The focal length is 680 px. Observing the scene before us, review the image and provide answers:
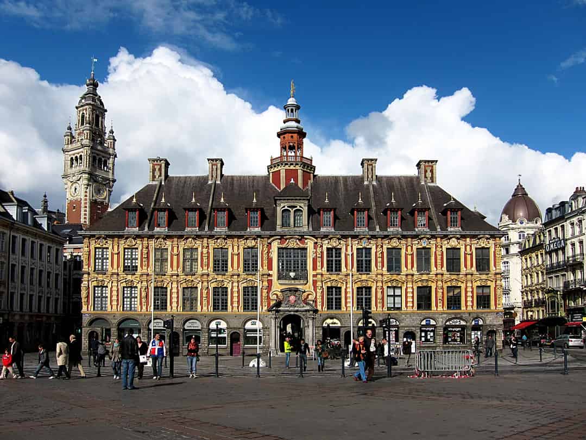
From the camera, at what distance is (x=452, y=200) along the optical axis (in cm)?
6137

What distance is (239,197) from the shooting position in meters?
63.4

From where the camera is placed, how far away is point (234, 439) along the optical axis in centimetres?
1316

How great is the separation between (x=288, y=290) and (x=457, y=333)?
1509cm

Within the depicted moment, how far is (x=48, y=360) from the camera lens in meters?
30.7

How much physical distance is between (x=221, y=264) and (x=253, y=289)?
3.59m

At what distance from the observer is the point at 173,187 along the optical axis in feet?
211

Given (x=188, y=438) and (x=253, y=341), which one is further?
(x=253, y=341)

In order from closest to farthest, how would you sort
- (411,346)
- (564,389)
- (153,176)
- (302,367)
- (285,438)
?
1. (285,438)
2. (564,389)
3. (302,367)
4. (411,346)
5. (153,176)

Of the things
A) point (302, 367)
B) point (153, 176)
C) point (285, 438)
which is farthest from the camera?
point (153, 176)

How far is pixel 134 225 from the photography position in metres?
59.9

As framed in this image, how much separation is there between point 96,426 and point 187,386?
1019 centimetres

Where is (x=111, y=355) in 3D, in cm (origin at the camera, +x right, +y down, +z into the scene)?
(-1040, 778, 3882)

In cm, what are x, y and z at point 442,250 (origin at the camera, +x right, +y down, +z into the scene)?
(1314, 267, 5937)

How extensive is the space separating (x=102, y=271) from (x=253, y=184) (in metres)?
16.2

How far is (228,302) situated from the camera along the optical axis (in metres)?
59.0

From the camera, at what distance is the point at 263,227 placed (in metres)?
60.4

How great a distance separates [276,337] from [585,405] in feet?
134

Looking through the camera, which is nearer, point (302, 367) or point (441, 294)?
point (302, 367)

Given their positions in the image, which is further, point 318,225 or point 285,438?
point 318,225

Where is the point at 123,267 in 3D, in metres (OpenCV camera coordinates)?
(-14.93, 4.20, 59.51)

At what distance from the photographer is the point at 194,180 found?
65004 millimetres

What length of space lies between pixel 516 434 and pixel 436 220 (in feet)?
157
